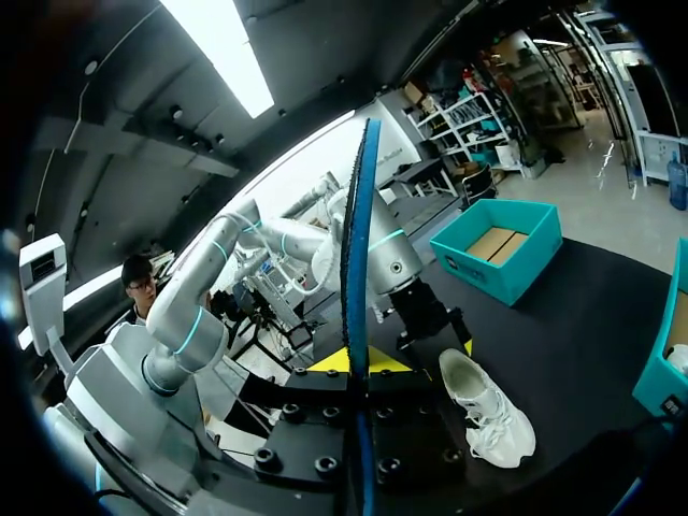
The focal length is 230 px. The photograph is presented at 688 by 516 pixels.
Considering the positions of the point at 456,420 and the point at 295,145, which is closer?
the point at 456,420

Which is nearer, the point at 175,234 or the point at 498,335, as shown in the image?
the point at 498,335

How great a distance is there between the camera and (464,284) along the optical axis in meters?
0.696

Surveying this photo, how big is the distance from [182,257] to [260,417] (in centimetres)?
498.0

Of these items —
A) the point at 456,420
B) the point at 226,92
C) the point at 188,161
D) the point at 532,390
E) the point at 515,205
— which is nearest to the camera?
the point at 532,390

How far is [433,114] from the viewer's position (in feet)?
11.539

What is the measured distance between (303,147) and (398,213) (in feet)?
11.557

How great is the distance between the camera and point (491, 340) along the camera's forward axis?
46.7cm

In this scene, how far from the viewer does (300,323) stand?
2192 mm

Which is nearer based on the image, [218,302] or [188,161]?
[188,161]

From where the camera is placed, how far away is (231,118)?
8.827 feet

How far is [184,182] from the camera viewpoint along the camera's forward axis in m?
3.220

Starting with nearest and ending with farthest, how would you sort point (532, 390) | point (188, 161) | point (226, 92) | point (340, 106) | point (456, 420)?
point (532, 390) < point (456, 420) < point (226, 92) < point (188, 161) < point (340, 106)

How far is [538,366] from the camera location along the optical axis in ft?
1.071

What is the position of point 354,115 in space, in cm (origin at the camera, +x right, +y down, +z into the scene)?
(-15.8, -334.5, 428.6)

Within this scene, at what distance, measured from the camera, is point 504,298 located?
50.6cm

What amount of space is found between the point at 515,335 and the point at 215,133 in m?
4.300

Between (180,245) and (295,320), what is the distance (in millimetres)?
4349

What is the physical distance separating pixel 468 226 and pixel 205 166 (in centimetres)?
380.1

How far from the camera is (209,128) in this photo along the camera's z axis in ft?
7.994

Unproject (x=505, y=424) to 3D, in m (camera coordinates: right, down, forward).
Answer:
(0.236, 0.260, 0.242)

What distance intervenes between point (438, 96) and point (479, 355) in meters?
4.022

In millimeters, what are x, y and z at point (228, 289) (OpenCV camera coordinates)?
(-3077, 584, 4576)
